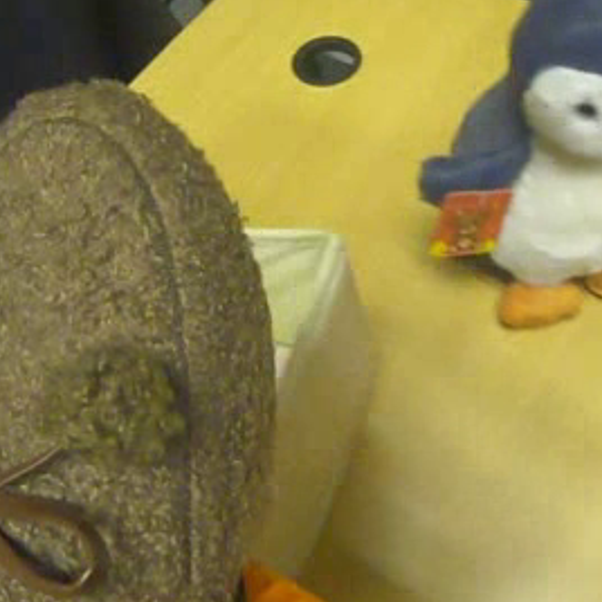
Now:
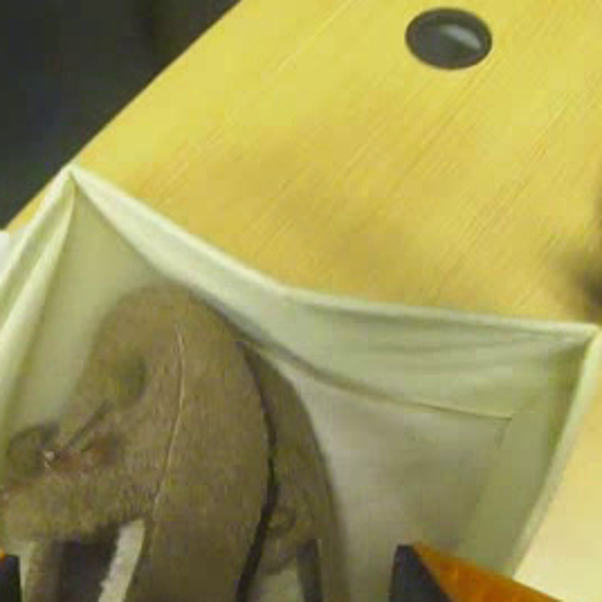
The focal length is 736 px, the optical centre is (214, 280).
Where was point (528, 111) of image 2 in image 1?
[390, 111]
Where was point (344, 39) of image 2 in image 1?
[243, 71]
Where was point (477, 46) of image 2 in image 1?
[350, 63]
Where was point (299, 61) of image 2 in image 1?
[208, 94]
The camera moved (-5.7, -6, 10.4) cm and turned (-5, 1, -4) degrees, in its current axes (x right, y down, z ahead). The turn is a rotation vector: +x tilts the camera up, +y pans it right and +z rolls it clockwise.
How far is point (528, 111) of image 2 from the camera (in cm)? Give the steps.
Match in image 1: (390, 111)
Lens distortion: too large to triangulate
Depth by eye ≈ 40.8 cm
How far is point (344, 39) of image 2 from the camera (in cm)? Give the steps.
Match in image 1: (243, 71)
Lens distortion: too large to triangulate
Depth by eye ≈ 46.3 cm
